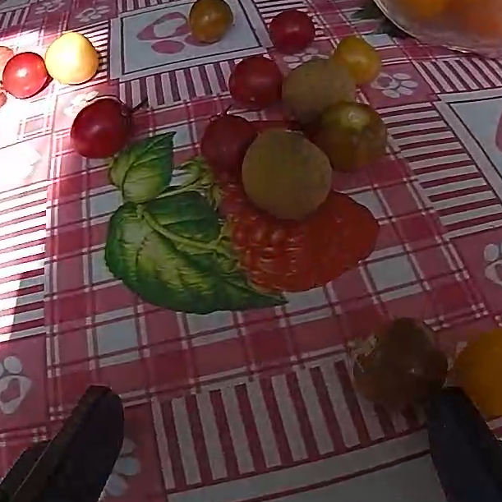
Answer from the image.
(1) Cropping steadily from the left border, which object starts losing pixels first: the tan round fruit near (285, 170) or the red cherry tomato near (25, 77)?
Solution: The red cherry tomato
(2) If the frame were rotated by one half-turn, where would the tan round fruit near (285, 170) sit relative to the red cherry tomato near (25, 77), right or left?
Solution: Left
